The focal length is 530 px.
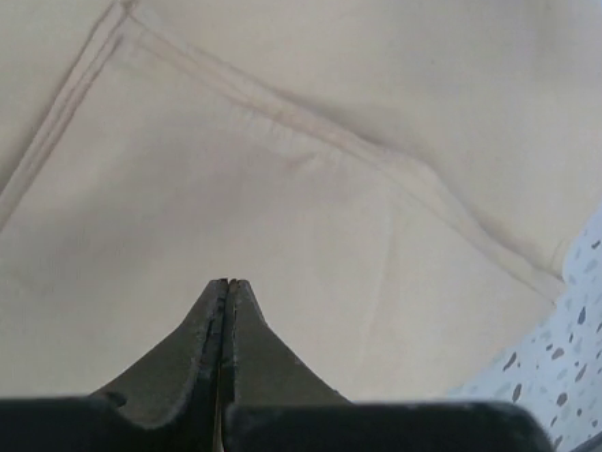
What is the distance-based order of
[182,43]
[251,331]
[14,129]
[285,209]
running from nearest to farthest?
[251,331], [14,129], [182,43], [285,209]

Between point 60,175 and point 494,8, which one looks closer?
point 60,175

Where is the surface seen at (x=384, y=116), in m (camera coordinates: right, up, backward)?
(0.046, 0.062, -0.301)

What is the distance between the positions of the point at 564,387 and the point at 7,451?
2.083ft

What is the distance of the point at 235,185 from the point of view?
0.256 metres

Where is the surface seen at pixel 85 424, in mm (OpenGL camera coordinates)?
(-13, -12, -32)

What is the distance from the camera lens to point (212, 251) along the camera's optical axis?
10.09 inches

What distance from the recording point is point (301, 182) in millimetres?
271

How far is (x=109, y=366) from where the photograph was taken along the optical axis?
0.777ft

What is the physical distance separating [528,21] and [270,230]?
224mm

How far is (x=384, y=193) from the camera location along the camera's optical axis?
0.297 metres

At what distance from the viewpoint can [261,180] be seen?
26.1cm

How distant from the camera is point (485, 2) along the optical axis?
0.317 meters

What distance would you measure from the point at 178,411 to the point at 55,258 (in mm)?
178

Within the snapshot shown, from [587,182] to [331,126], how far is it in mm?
292

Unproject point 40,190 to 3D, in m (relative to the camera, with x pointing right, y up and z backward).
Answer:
(-0.105, 0.014, -0.206)

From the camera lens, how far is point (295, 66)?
10.06 inches

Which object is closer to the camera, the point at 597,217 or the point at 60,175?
the point at 60,175

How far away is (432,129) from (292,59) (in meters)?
0.113

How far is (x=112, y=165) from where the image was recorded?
220 millimetres

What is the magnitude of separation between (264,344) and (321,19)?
200mm

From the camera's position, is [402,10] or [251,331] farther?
[402,10]

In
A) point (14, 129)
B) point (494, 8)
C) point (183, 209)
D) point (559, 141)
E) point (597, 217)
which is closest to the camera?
point (14, 129)
